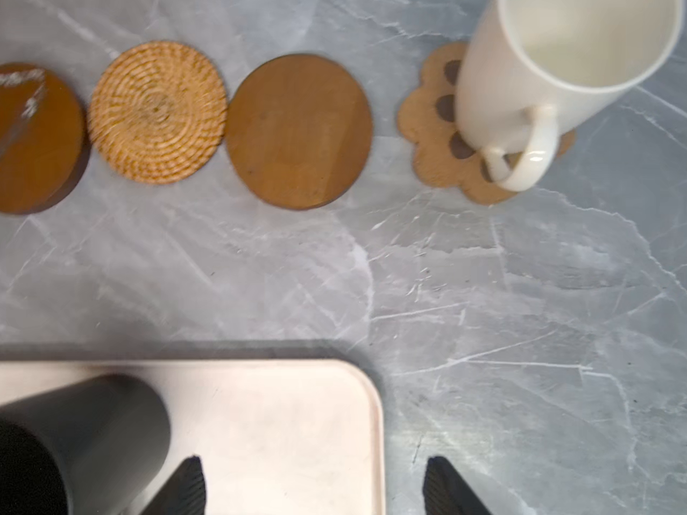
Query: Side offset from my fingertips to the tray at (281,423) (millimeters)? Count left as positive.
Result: 31
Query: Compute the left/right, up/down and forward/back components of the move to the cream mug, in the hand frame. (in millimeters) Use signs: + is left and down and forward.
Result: -143, -111, 178
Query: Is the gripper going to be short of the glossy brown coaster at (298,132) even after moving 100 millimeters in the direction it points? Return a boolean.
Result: True
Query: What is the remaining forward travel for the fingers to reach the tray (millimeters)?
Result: 120
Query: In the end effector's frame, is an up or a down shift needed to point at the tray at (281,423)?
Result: down
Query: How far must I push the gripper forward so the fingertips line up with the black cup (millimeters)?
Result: 80
